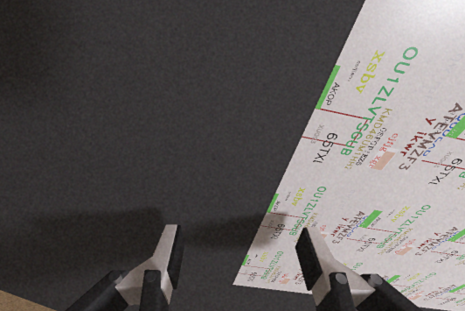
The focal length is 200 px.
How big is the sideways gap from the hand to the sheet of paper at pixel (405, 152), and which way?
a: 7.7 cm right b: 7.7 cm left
a
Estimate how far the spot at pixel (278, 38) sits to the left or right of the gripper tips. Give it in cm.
1.0 cm right.
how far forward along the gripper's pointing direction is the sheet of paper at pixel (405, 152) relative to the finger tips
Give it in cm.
1.4 cm.
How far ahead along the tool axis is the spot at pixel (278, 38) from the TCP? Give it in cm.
1.7 cm.
